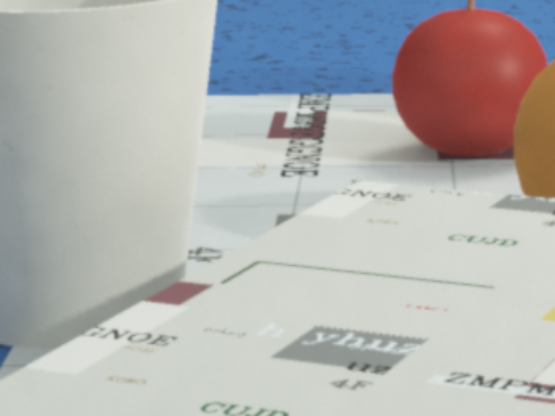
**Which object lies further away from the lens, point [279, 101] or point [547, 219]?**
point [279, 101]

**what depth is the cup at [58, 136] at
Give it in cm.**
54.6

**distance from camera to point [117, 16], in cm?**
53.8

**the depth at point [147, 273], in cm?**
57.2

